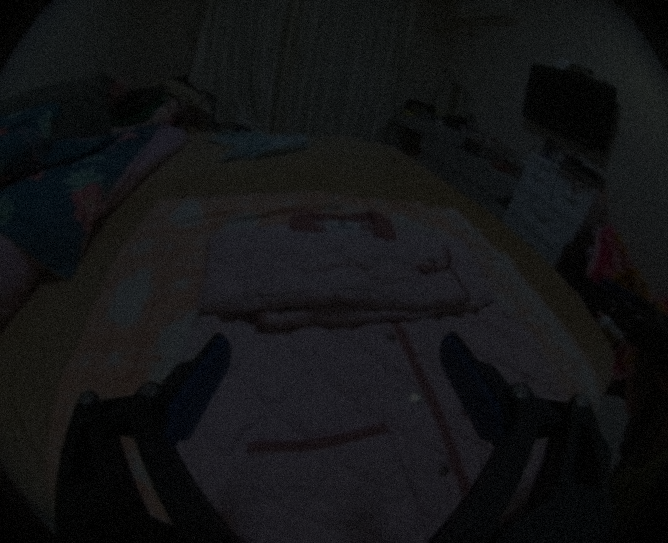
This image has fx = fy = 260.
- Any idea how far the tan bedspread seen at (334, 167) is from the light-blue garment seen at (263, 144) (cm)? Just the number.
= 36.5
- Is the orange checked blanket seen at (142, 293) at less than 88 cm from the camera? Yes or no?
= Yes
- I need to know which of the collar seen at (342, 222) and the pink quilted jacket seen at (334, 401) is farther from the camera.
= collar
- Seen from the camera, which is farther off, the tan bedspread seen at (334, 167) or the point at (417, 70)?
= point at (417, 70)
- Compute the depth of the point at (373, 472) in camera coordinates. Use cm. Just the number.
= 18.6
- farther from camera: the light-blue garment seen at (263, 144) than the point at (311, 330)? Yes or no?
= Yes
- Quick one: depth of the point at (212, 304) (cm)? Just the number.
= 31.5
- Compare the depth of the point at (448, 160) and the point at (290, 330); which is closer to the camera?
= point at (290, 330)
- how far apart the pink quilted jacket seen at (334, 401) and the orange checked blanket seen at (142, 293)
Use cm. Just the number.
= 37.2
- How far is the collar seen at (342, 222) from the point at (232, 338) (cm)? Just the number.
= 38.5
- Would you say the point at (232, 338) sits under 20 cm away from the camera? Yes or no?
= No
